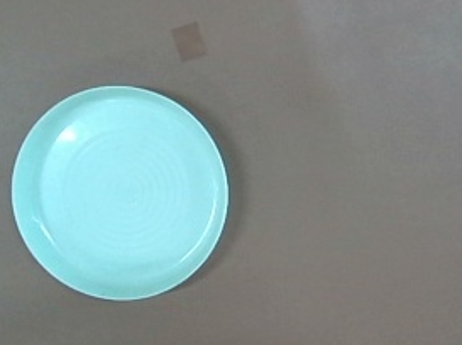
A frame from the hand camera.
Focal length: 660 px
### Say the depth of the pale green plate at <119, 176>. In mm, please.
574

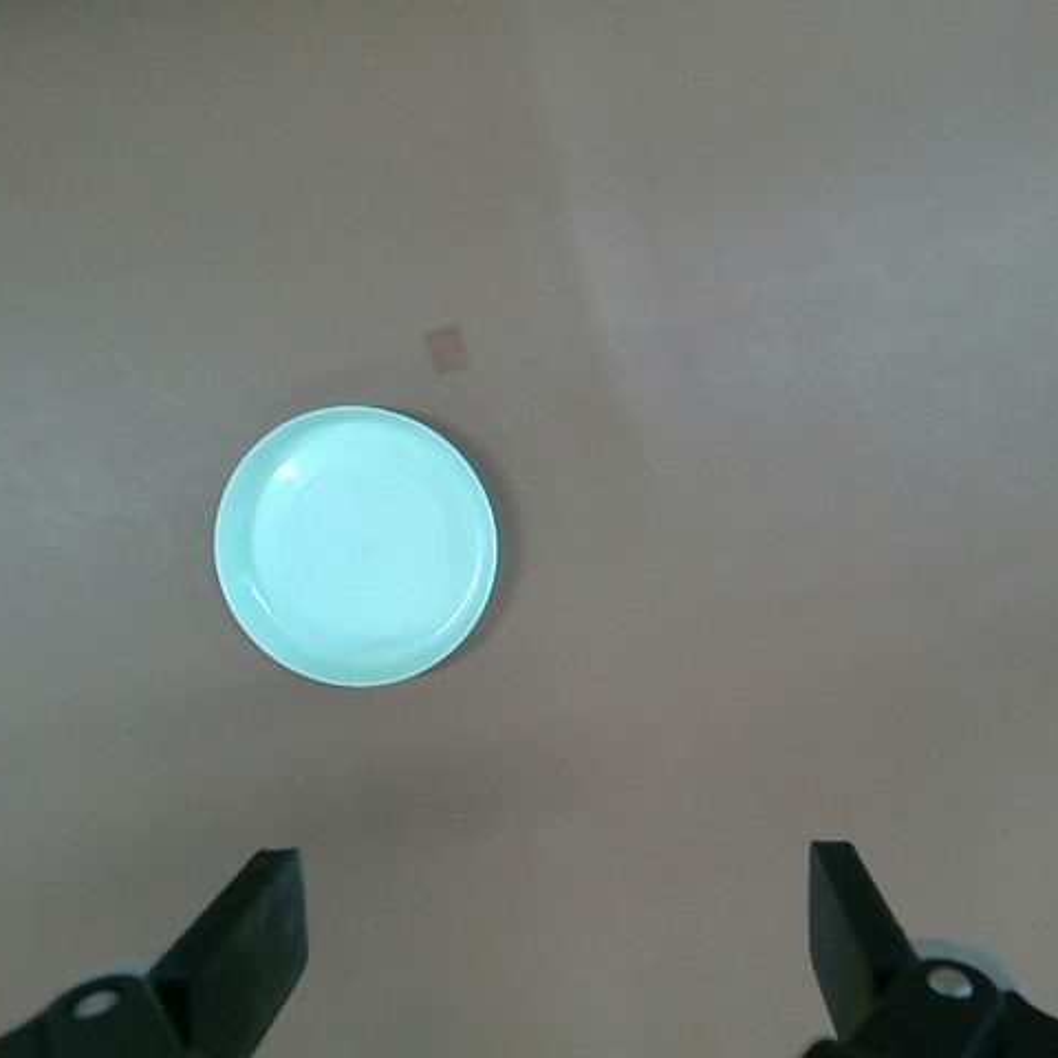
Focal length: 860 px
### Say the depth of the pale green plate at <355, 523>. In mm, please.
572

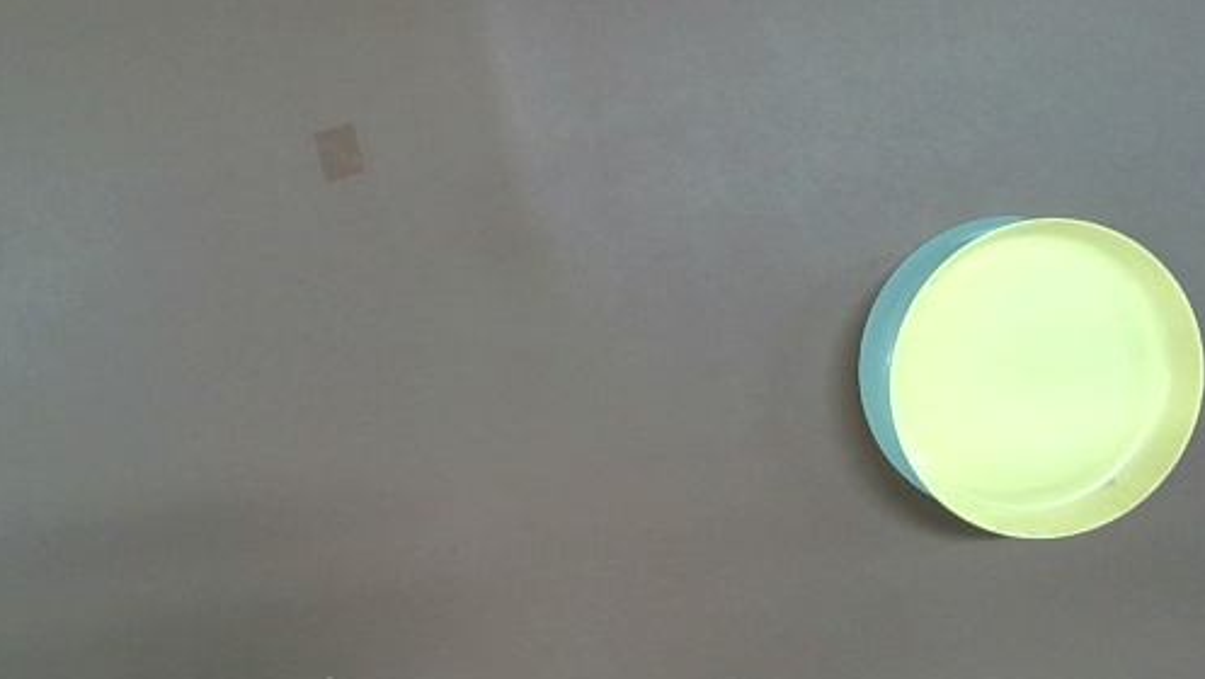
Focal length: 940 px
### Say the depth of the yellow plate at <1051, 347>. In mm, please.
556

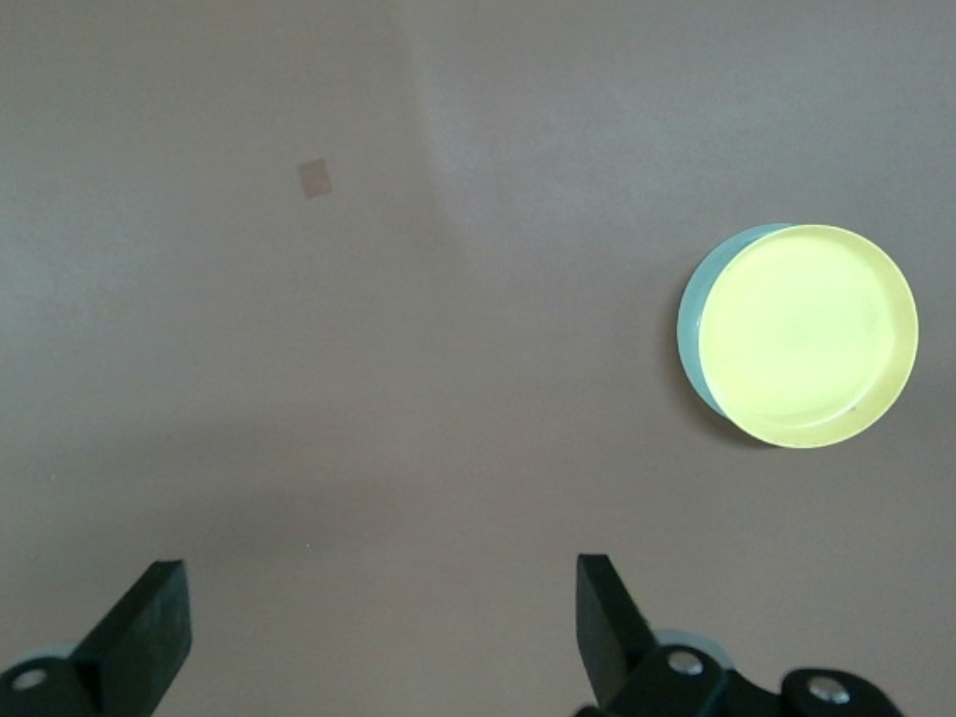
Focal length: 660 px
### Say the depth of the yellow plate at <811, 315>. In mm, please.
556

